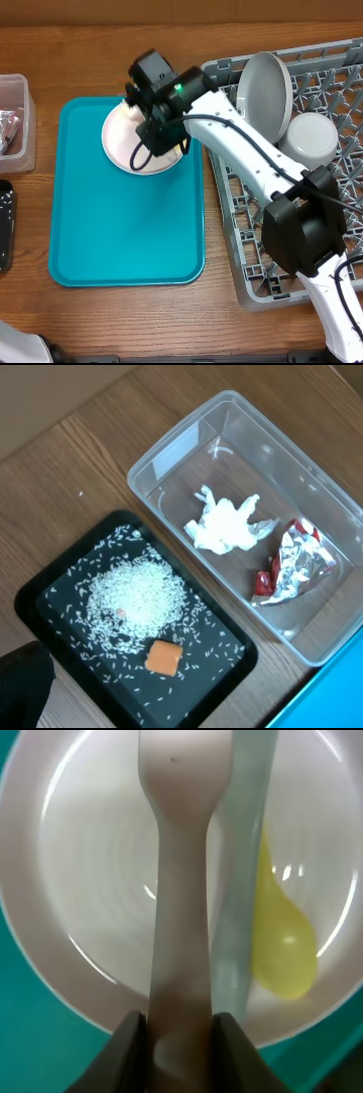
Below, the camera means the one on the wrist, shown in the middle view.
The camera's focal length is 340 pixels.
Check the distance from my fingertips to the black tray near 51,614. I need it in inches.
16
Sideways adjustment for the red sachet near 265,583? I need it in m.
right: 0.07
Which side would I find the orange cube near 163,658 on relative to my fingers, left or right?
left
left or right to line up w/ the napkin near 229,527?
right
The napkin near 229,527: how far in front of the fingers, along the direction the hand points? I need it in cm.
35
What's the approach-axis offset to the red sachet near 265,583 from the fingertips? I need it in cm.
30
